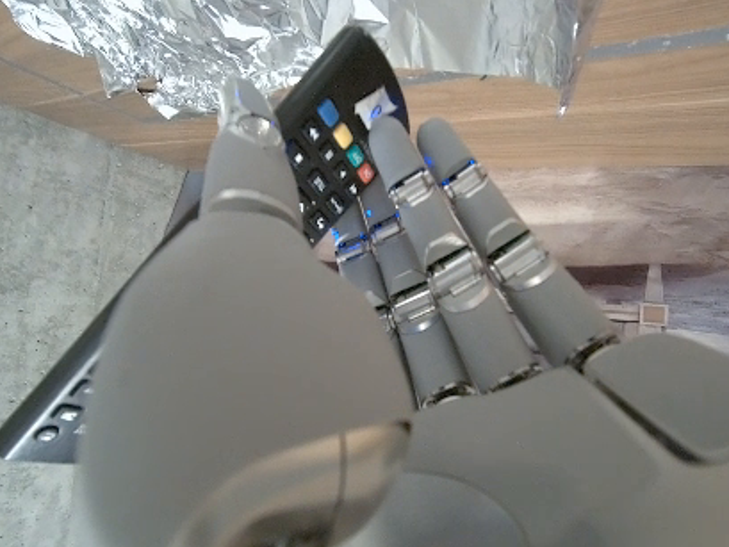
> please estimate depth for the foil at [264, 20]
In this image, the depth of the foil at [264, 20] is roughly 33.7 cm.
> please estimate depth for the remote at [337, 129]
In this image, the depth of the remote at [337, 129] is roughly 13.4 cm.
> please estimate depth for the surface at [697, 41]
In this image, the depth of the surface at [697, 41] is roughly 28.8 cm.
